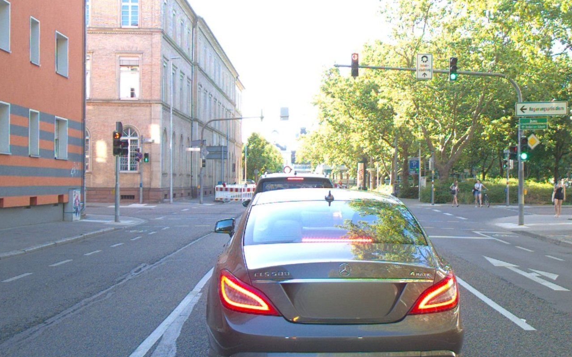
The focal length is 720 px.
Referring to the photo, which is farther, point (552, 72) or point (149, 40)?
point (552, 72)

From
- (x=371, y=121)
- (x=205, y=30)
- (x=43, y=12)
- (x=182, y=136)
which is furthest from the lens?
(x=371, y=121)

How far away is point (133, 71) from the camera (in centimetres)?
4491

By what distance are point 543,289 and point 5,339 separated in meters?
7.28

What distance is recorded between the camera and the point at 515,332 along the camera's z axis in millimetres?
7286

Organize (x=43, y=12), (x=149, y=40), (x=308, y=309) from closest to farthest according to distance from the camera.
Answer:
(x=308, y=309), (x=43, y=12), (x=149, y=40)

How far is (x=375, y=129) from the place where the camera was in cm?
7574

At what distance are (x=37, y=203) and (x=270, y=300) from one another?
19975 millimetres

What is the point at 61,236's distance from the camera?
19.5 metres

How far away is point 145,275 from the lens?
12.0 meters

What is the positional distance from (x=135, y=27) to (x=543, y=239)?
31220 mm

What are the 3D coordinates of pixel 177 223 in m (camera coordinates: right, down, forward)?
(-3.92, 1.55, 26.49)

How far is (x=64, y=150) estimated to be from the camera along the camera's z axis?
84.9 feet

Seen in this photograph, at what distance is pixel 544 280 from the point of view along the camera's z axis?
37.7ft

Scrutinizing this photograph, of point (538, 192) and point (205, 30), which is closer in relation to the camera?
point (538, 192)

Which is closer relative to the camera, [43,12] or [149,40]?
[43,12]

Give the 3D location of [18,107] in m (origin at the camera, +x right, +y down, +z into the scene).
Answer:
(-7.76, -1.97, 21.37)

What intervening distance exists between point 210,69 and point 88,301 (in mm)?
57757

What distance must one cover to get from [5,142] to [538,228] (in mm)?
16345

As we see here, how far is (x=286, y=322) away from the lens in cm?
452

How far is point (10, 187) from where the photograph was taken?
20850mm

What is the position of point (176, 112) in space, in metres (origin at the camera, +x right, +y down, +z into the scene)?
(-7.48, -4.32, 49.73)

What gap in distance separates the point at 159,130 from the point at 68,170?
18792 millimetres
